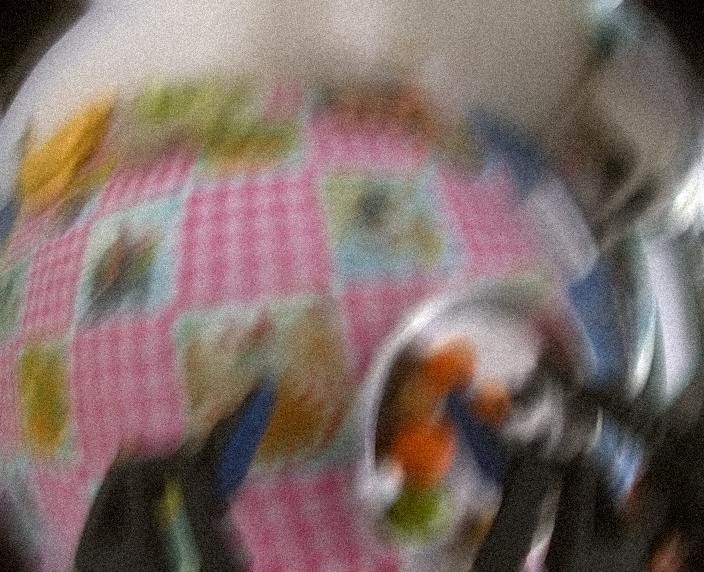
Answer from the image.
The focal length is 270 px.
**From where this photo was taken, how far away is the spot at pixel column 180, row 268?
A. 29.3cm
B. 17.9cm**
B

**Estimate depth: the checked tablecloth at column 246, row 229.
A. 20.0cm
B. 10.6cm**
A

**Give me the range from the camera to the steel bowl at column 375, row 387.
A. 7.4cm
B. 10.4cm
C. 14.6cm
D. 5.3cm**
C

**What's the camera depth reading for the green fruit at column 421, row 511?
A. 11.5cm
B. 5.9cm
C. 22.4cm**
A

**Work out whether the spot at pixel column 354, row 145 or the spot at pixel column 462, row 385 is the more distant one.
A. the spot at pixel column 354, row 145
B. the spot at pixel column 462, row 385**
A

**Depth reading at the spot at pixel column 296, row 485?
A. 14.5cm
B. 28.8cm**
A

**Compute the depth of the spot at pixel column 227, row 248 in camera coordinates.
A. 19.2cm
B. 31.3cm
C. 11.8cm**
A

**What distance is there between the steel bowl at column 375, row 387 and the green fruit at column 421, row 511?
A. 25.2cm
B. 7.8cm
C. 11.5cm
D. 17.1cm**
B

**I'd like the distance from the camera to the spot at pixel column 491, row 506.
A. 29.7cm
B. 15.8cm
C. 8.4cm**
B

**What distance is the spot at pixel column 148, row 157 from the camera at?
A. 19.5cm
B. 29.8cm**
A

